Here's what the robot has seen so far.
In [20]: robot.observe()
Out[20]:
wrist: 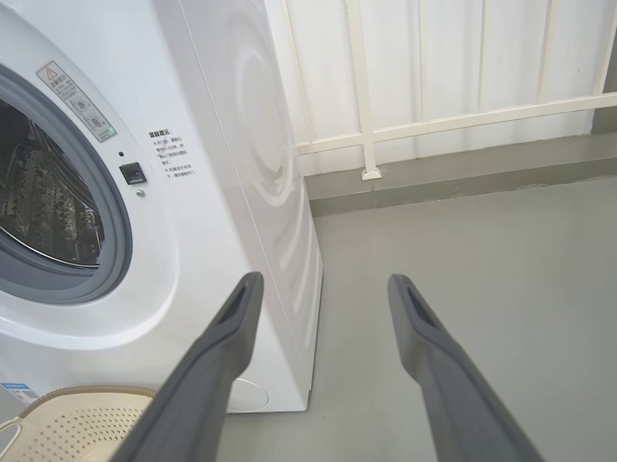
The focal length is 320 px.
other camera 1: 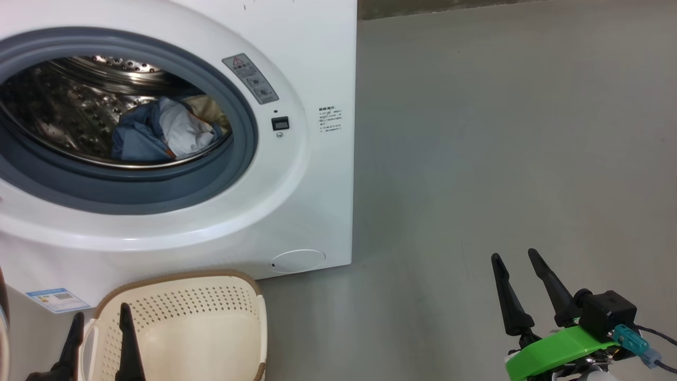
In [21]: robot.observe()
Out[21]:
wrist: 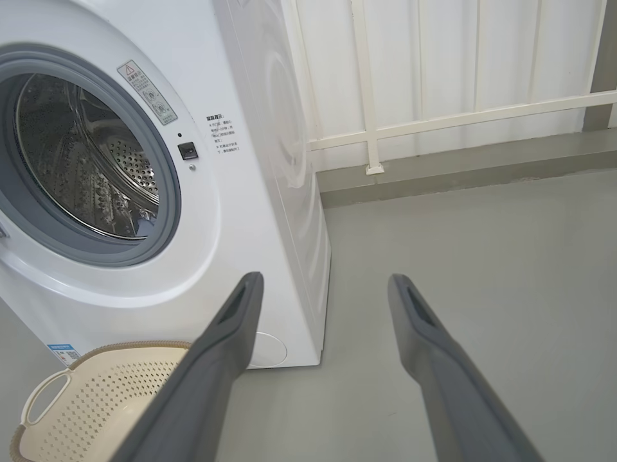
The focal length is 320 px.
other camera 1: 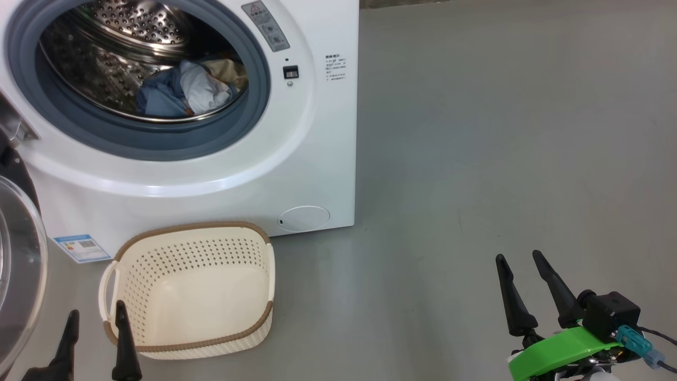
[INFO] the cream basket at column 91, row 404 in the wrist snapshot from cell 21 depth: 0.58 m.
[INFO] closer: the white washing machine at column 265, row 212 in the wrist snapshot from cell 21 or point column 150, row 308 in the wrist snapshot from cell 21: The white washing machine at column 265, row 212 in the wrist snapshot from cell 21.
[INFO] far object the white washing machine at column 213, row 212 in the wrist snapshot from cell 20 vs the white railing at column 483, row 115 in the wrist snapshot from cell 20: The white railing.
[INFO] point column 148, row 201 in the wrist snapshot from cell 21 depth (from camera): 0.74 m.
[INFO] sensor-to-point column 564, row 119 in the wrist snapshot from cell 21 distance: 1.11 m.
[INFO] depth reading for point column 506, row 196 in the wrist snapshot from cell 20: 0.99 m.
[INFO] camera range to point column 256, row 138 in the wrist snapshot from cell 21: 0.39 m.
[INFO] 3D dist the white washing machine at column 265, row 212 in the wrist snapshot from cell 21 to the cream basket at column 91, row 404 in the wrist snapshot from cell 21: 0.52 m.
